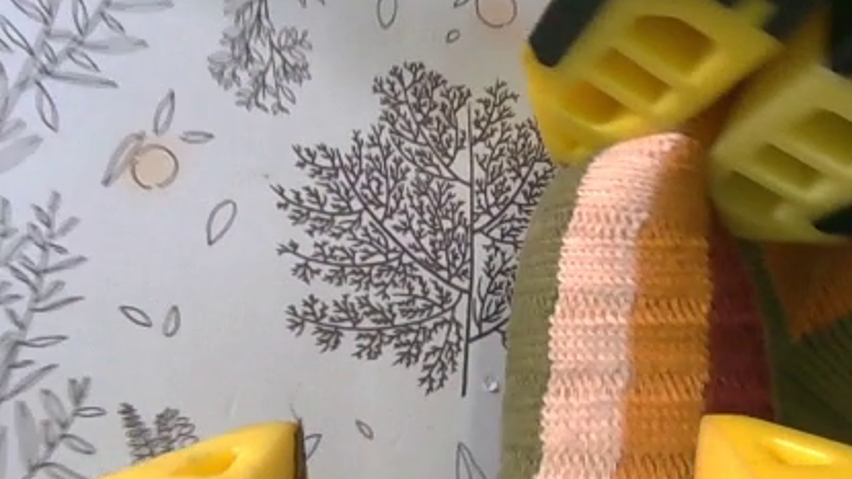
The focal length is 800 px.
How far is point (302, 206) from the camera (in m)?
0.14
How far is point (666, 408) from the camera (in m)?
0.11
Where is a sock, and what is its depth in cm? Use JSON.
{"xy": [635, 327], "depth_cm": 11.4}
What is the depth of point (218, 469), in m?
0.08
